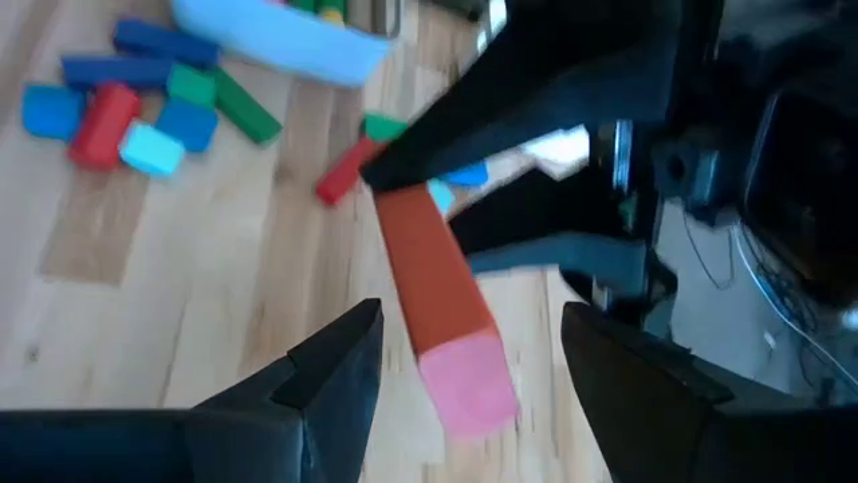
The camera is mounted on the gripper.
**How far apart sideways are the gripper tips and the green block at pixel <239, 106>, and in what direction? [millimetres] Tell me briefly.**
Approximately 177 mm left.

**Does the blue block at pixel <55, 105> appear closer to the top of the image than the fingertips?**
Yes.

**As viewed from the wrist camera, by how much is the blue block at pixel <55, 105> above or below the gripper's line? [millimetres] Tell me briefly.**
Estimate: 41 mm up.

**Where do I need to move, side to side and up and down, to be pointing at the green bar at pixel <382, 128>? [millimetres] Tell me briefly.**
The offset is 63 mm left and 11 mm up.

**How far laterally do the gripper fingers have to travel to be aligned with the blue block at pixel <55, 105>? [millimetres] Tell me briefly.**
Around 273 mm left.

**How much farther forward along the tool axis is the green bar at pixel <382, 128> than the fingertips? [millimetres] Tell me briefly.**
Around 355 mm forward.

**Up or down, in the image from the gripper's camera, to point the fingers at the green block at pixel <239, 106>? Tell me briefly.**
I'd say up.

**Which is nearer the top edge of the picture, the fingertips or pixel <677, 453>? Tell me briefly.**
The fingertips are nearer the top of the picture than pixel <677, 453>.

